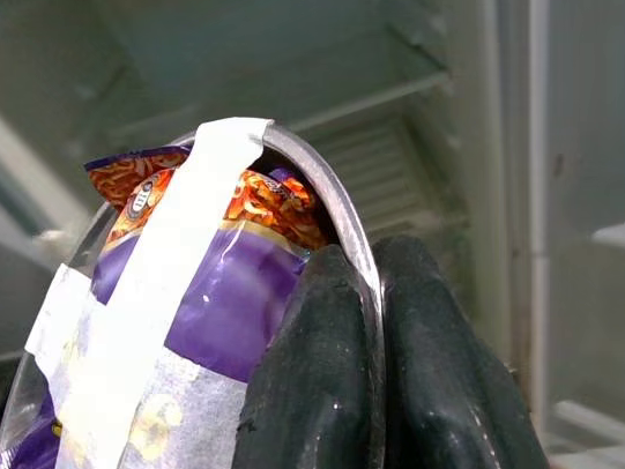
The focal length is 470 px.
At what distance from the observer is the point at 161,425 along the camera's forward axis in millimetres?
105

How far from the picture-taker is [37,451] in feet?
0.483

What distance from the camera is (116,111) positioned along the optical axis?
1.687 ft

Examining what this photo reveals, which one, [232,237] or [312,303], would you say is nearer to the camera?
[312,303]

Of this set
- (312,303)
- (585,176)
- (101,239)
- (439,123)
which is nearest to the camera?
(312,303)

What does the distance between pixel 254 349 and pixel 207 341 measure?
0.011 m

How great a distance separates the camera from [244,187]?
113 mm

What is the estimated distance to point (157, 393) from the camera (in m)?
0.105

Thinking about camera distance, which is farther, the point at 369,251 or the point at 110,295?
the point at 110,295

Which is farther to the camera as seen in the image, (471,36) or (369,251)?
(471,36)

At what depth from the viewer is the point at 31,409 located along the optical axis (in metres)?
0.172

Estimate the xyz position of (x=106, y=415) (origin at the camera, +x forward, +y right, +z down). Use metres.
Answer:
(0.112, -0.049, 0.043)

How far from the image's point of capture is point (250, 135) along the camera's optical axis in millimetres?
121

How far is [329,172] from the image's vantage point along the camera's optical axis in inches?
4.41

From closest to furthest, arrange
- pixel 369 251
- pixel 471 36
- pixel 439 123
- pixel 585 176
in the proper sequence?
1. pixel 369 251
2. pixel 585 176
3. pixel 471 36
4. pixel 439 123

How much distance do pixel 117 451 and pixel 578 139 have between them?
28.2 centimetres

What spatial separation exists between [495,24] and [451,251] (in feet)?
0.962

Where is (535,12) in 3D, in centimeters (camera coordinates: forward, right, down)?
(27.6, 13.4, -13.3)

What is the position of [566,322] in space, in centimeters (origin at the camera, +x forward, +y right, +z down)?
(38.1, 21.2, 7.4)

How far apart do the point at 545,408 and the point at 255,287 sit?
1.533ft

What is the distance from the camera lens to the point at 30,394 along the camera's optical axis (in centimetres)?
17.5

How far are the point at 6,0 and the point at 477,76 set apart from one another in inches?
16.10

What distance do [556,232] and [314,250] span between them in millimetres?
273
